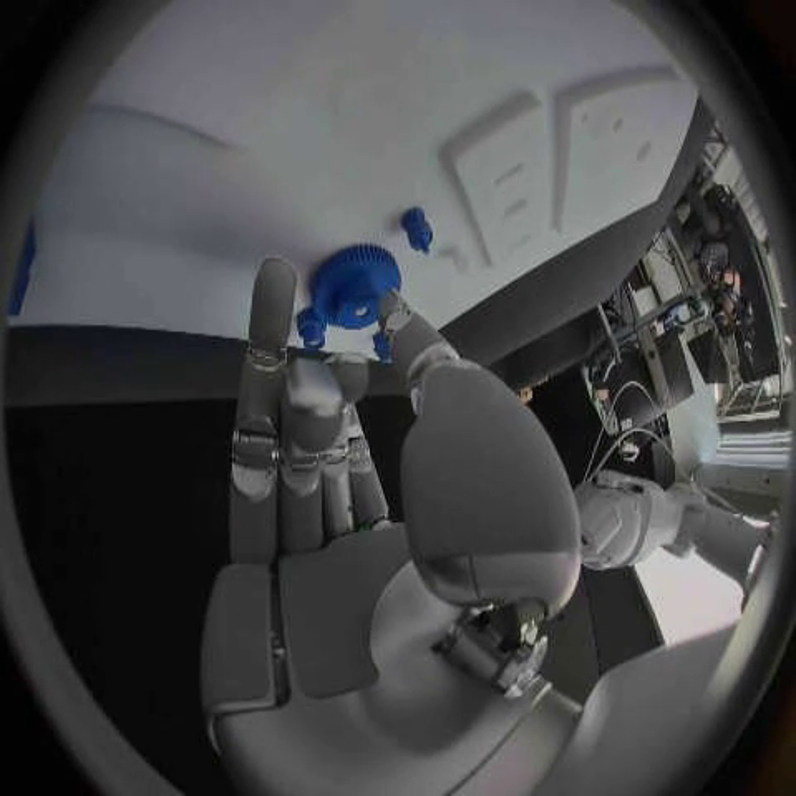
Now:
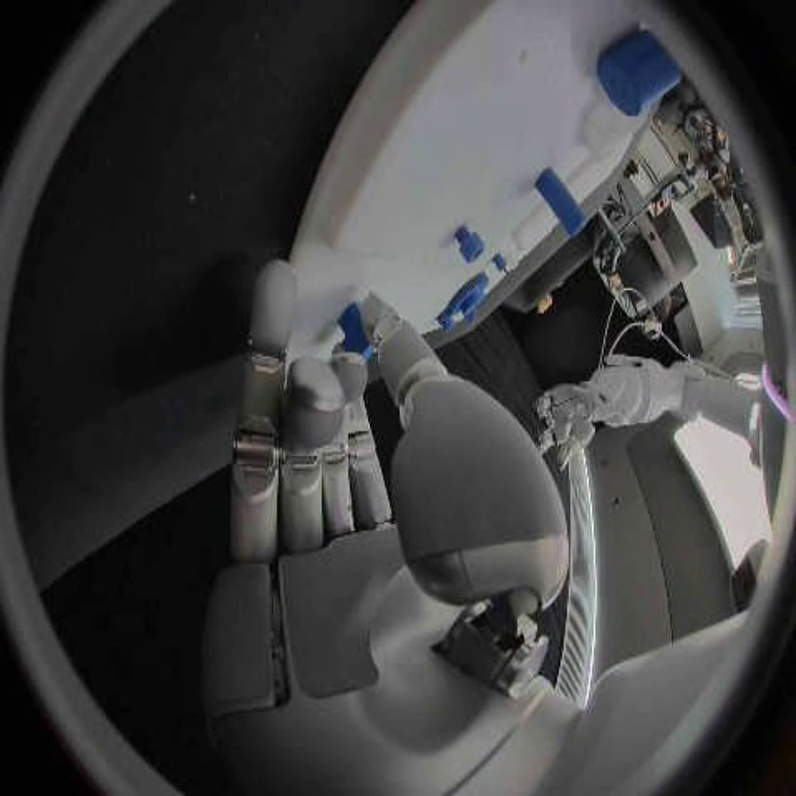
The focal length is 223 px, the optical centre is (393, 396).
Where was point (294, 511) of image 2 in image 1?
moved
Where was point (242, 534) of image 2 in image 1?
on the gripper
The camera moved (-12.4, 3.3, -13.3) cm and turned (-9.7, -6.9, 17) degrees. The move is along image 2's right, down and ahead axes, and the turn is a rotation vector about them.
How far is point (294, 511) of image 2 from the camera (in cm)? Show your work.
Same point in image 1: it moved, so can't triangulate
Depth ~ 8.1 cm
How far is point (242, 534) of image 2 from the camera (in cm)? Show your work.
Same point in image 1: it moves with the camera, so can't triangulate
Depth ~ 6.6 cm
